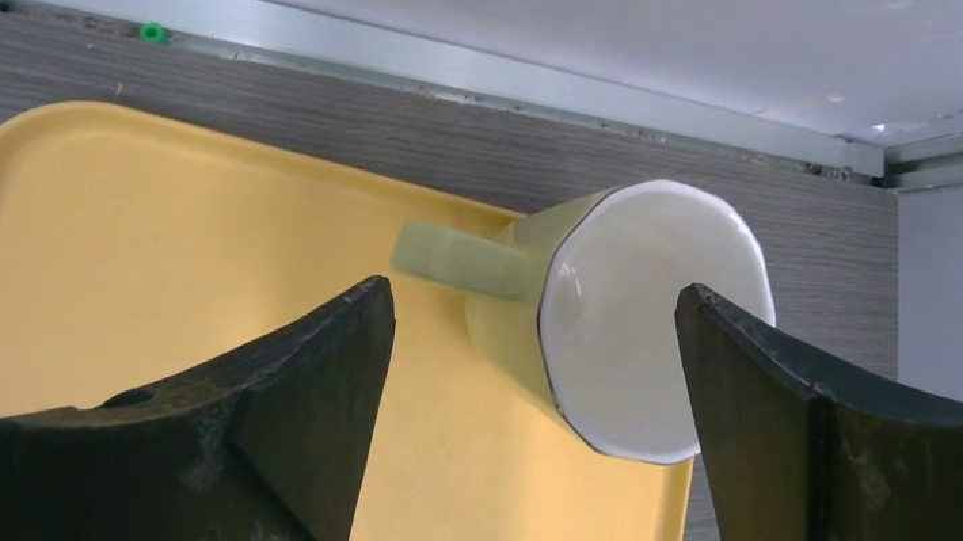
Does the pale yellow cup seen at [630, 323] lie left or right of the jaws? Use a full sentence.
The lateral correction needed for the pale yellow cup seen at [630, 323] is to the right.
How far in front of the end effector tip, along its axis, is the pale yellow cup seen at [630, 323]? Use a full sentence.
Along where the gripper points, the separation between its tips and the pale yellow cup seen at [630, 323] is 0.012 m.
